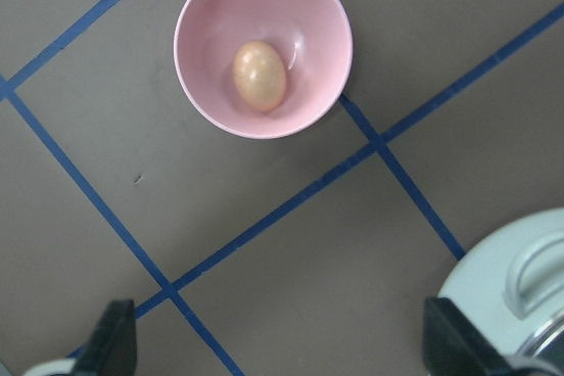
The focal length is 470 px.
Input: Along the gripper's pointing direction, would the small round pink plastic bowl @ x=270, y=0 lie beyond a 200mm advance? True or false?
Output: true
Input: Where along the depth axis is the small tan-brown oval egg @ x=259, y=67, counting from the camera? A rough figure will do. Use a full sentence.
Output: The scene depth at the small tan-brown oval egg @ x=259, y=67 is 377mm.
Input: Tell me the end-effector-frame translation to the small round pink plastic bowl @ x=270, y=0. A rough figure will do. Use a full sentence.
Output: Using the gripper's own axes, the move from the fingertips to the small round pink plastic bowl @ x=270, y=0 is 12mm right, 148mm up and 245mm forward.
